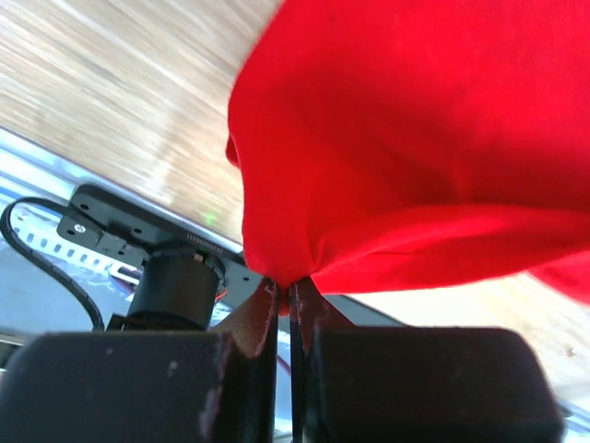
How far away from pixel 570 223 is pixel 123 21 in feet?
0.948

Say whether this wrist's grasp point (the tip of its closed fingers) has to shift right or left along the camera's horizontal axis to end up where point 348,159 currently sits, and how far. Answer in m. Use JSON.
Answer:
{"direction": "right", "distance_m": 0.034}

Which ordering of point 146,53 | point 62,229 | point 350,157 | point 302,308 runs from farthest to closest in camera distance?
point 62,229, point 350,157, point 146,53, point 302,308

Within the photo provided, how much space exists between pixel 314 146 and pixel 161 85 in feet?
0.295

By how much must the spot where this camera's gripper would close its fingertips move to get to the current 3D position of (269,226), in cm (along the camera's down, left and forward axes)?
(-1.7, 0.9, 2.2)

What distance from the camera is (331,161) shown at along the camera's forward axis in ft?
0.689

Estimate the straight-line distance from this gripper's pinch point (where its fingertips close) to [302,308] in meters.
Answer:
0.056

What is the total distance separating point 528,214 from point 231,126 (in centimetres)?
19.7

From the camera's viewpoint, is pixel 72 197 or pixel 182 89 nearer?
pixel 182 89

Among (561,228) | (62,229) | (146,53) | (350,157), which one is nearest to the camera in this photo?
(146,53)

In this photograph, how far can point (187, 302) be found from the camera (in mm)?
267

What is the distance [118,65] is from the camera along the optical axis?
0.619ft

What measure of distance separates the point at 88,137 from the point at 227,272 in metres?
0.154

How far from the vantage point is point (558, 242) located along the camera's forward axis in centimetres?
24.7

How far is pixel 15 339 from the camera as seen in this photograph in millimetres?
470

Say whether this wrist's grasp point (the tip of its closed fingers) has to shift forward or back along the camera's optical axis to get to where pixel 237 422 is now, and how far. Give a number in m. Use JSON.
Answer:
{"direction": "back", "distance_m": 0.109}

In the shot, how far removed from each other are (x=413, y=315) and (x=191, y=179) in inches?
10.72

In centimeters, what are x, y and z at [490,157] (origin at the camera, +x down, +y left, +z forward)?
(-4.0, -11.8, 21.7)

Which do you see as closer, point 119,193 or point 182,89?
point 182,89

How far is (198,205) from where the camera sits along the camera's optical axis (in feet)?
0.885

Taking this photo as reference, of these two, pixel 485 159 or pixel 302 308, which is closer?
pixel 302 308

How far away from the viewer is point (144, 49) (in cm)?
18.1

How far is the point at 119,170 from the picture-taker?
24.6cm

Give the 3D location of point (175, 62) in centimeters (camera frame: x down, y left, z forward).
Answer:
(-8.3, 6.2, 18.6)

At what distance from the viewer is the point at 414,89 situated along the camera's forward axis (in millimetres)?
190

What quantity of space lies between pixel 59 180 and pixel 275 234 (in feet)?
0.609

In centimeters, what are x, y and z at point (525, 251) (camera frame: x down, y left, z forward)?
(2.0, -16.3, 25.4)
